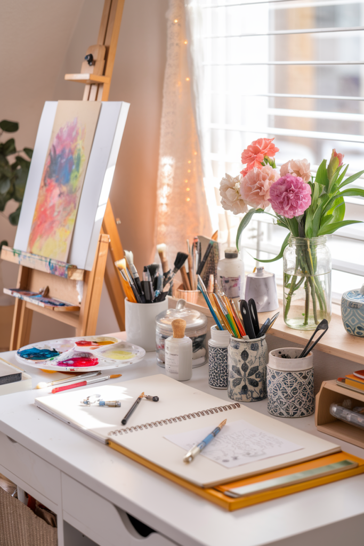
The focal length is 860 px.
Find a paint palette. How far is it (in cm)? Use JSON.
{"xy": [80, 354], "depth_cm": 151.5}
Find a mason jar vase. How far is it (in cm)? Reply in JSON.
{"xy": [306, 282], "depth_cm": 138.6}
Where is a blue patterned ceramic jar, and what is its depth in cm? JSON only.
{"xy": [290, 383], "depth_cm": 129.7}
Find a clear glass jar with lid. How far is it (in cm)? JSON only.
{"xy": [190, 332], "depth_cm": 149.8}
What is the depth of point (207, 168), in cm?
188.8
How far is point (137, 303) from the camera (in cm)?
158.7
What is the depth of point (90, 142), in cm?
191.2
